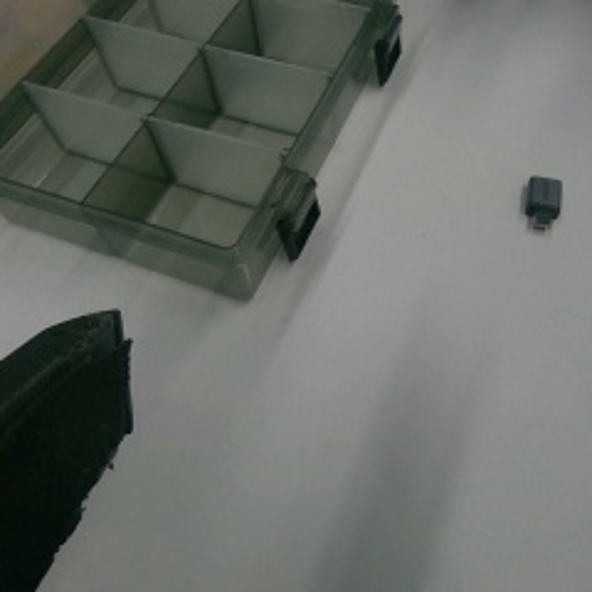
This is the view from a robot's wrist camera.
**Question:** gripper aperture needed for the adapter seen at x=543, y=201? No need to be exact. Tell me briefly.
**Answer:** roughly 17 millimeters

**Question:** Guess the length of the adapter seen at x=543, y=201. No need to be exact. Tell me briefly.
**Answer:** 25 millimeters end to end.

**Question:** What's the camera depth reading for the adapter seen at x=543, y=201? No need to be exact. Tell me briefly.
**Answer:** About 238 millimeters.

